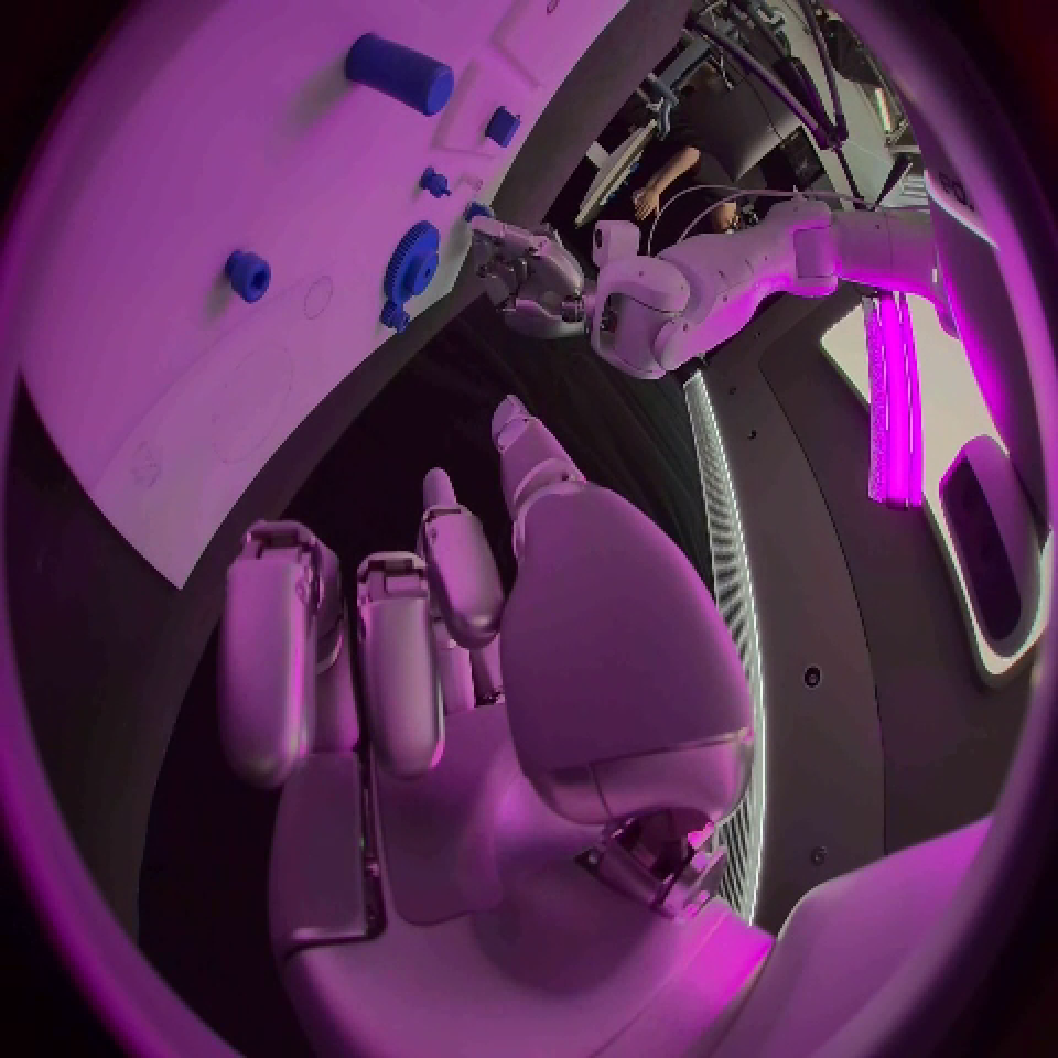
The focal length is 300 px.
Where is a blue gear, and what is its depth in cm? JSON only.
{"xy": [413, 263], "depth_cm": 19.1}
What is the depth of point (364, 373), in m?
0.278
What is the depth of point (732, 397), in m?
2.052
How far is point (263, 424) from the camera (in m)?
0.143
